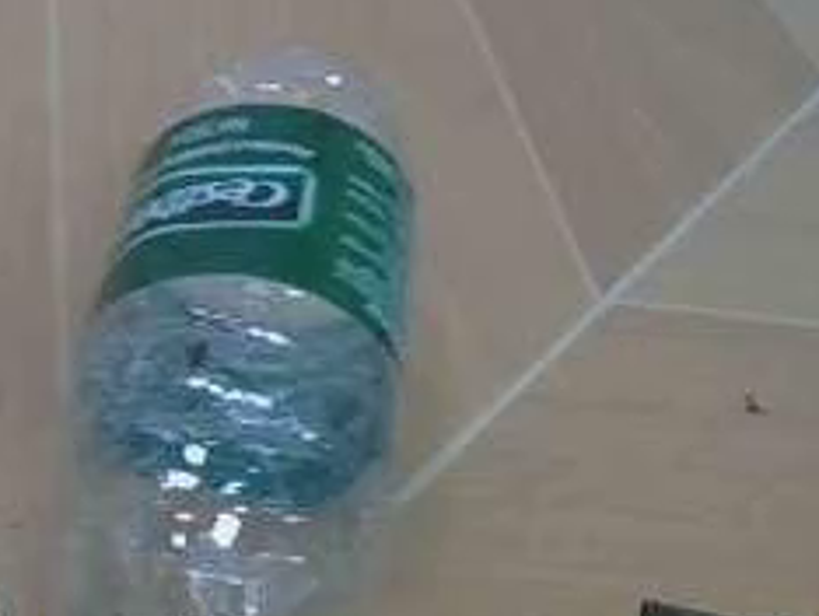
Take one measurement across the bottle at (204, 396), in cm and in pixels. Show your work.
Real size ≈ 5.6 cm
Edge pixels: (77, 390), (395, 406)
Apparent size = √((395 - 77)² + (406 - 390)²) = 318 px
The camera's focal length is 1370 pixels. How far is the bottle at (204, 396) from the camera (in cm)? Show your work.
Distance from the camera = focal length · real size / apparent size = 1370 · 5.6 / 318 = 24.1 cm
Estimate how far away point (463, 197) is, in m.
0.380
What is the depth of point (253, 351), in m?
0.230
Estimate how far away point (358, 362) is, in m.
0.238
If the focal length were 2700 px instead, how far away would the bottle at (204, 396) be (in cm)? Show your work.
Distance from the camera = focal length · real size / apparent size = 2700 · 5.6 / 318 = 47.5 cm
